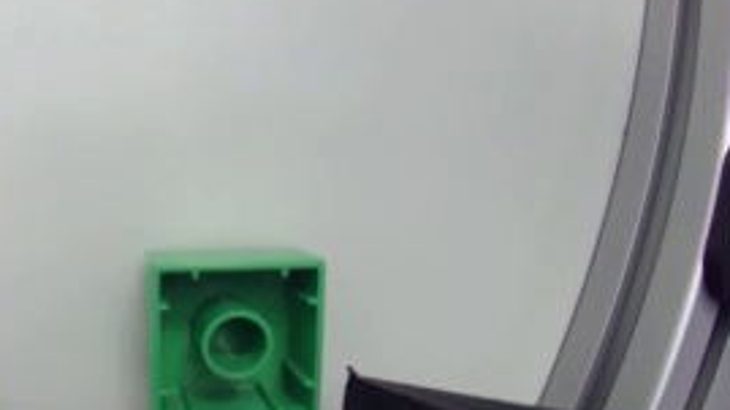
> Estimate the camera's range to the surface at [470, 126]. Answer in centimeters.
14.9 cm.
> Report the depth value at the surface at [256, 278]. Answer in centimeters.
11.6 cm.
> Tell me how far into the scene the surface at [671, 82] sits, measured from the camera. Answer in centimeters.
16.1 cm.
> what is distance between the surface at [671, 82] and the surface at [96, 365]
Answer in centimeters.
16.8 cm.
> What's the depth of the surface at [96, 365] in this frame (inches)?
4.6 in.
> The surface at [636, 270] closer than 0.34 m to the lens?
Yes.
